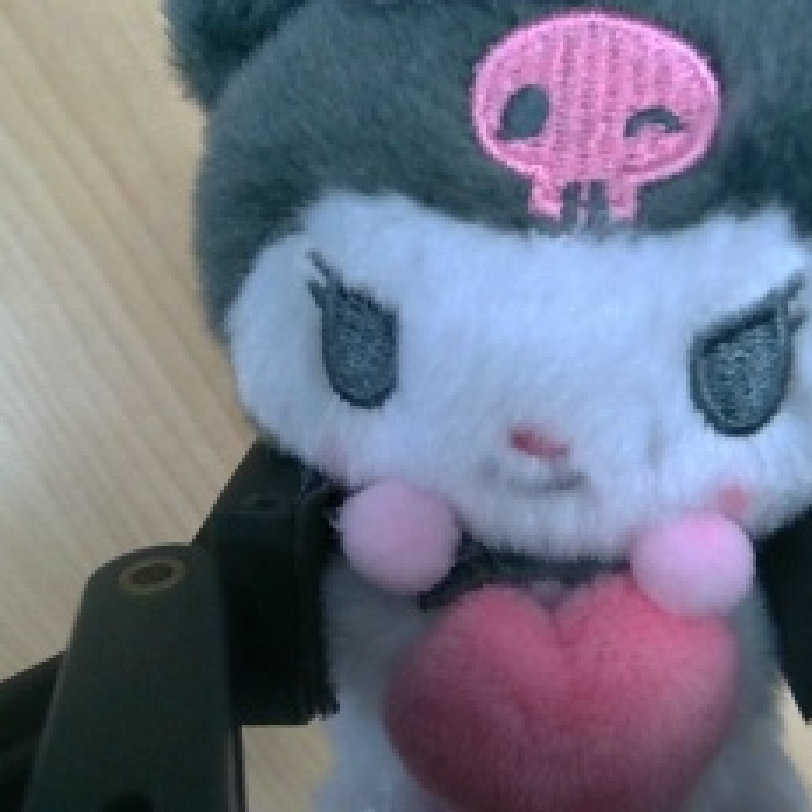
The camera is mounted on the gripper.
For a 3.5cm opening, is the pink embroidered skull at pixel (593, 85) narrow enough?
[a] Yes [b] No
[a]
